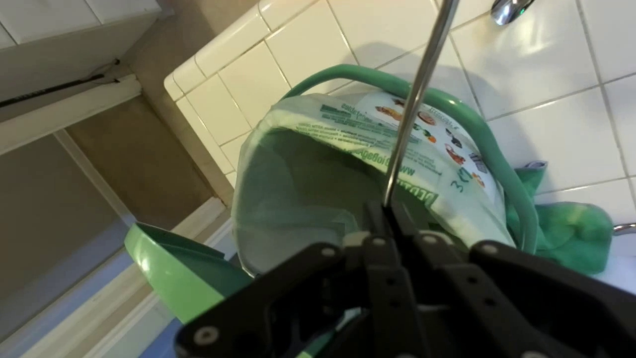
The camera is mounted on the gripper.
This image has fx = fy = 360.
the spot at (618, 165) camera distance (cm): 40.0
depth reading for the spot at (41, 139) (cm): 272.1
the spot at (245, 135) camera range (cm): 63.1
